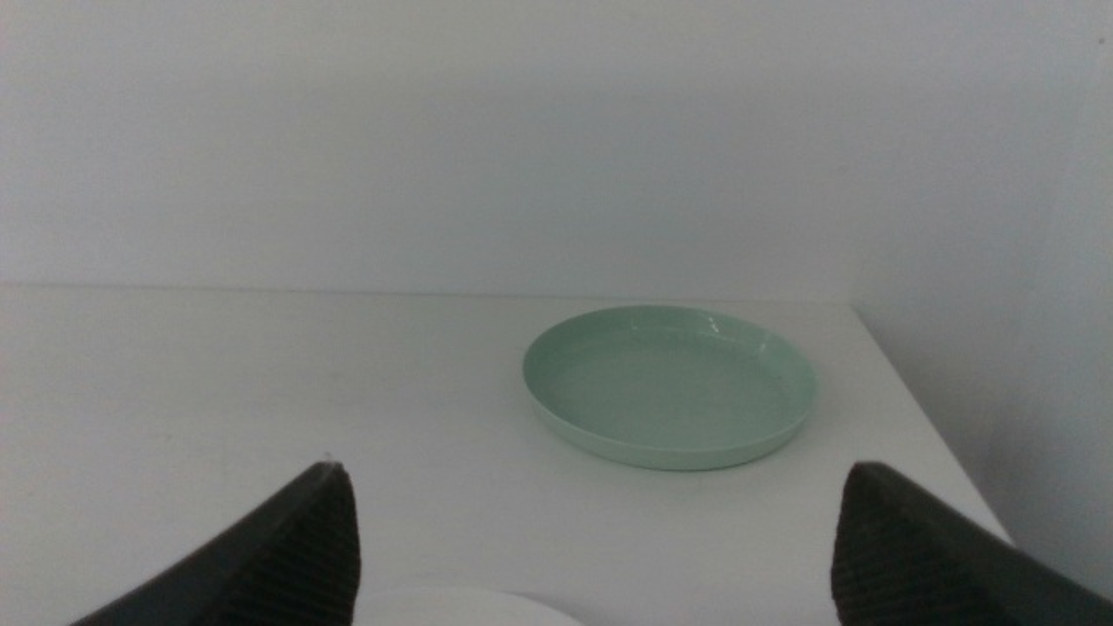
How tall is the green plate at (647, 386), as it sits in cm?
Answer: 1.7
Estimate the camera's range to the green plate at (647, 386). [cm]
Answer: 50.8
